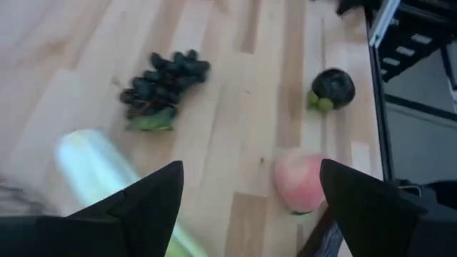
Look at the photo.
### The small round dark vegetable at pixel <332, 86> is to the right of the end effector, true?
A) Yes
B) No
A

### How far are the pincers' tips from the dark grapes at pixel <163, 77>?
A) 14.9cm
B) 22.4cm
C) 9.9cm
B

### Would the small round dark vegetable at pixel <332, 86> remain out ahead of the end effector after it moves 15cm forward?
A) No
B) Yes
B

